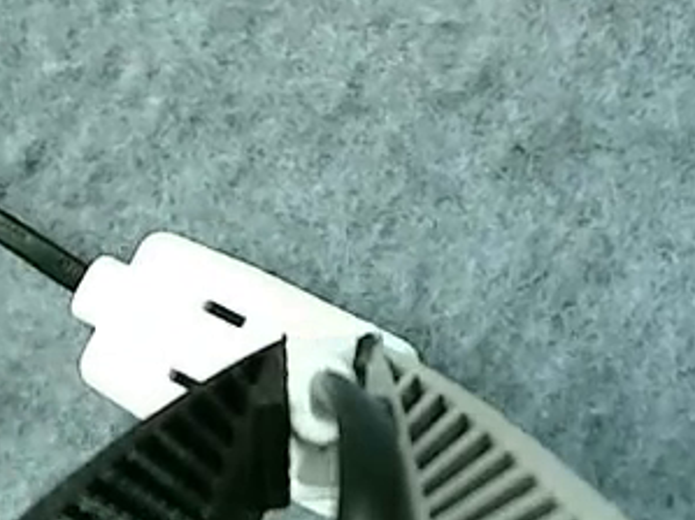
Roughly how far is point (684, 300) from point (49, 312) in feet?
0.317

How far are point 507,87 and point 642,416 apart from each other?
5.4 centimetres

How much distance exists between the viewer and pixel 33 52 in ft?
0.542

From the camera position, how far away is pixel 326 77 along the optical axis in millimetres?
162

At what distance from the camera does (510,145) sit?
160mm

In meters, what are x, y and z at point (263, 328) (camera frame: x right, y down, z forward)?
(-0.012, 0.010, 0.155)

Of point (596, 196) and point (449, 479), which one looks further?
point (596, 196)

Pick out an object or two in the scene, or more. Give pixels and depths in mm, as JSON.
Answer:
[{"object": "socket", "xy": [170, 328], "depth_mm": 158}]

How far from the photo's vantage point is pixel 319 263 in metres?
0.160

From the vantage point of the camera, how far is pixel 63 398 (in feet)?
0.532

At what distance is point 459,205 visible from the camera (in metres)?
0.160

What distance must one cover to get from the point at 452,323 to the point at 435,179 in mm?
22

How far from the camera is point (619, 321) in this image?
157mm

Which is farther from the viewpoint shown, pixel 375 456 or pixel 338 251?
pixel 338 251

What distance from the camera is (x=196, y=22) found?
0.537ft

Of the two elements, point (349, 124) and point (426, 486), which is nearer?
point (426, 486)

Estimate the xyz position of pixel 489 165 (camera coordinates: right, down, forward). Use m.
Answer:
(0.022, -0.014, 0.160)

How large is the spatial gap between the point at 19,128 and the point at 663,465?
0.111m
